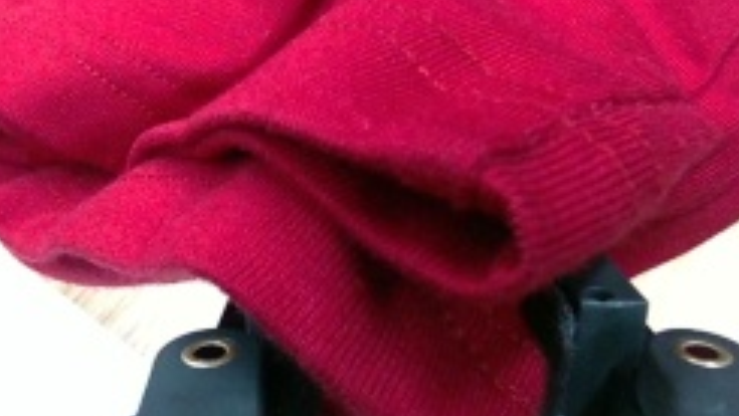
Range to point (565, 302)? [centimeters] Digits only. 7.5
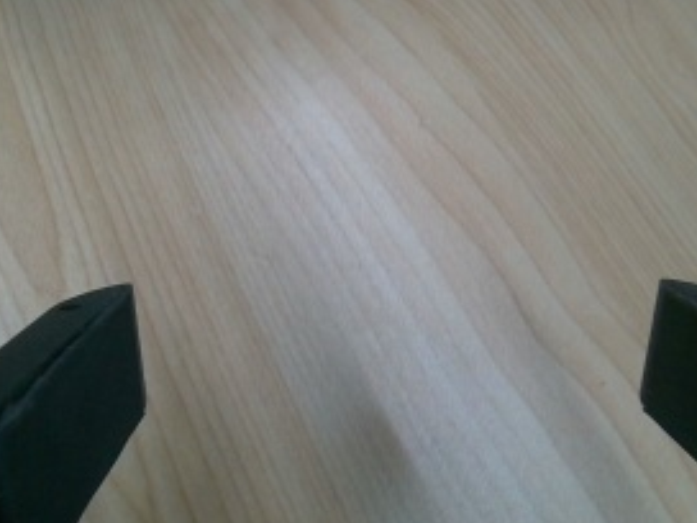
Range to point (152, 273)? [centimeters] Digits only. 13.2
